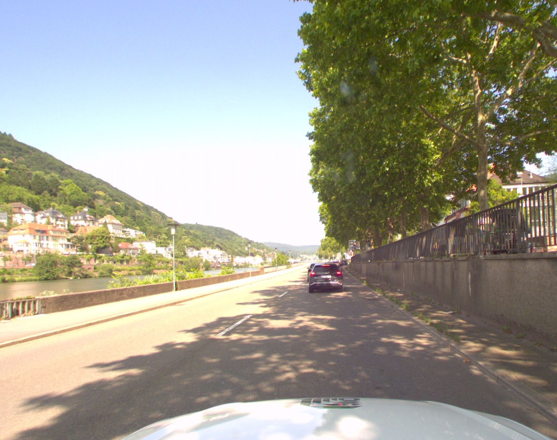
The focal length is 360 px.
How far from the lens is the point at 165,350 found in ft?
22.4

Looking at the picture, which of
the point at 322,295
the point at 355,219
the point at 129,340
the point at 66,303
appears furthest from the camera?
the point at 355,219

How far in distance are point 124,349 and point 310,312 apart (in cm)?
552

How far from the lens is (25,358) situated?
22.9 ft

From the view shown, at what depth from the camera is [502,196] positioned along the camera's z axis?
144 ft

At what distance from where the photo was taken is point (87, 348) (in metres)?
7.47

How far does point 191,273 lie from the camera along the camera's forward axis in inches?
1305

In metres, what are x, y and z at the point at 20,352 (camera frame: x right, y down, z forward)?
(-5.04, 2.62, 7.68)

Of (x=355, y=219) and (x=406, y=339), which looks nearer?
(x=406, y=339)

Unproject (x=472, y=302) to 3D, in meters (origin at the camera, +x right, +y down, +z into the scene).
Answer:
(4.53, 1.88, 7.78)

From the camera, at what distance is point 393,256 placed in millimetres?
19399

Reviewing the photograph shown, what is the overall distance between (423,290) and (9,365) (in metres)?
11.2

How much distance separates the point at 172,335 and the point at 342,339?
3855 millimetres

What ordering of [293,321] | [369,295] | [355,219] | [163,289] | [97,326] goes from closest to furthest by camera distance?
[293,321] → [97,326] → [369,295] → [163,289] → [355,219]

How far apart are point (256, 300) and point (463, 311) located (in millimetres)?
9316

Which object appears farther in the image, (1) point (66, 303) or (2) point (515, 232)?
(1) point (66, 303)

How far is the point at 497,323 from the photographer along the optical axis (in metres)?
6.52

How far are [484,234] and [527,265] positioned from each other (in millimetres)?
2192

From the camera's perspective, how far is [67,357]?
6726mm

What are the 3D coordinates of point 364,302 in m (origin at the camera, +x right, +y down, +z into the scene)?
(3.29, 3.11, 13.25)

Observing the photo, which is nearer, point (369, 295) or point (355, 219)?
point (369, 295)

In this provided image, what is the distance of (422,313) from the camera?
9057 mm

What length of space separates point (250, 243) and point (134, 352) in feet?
124
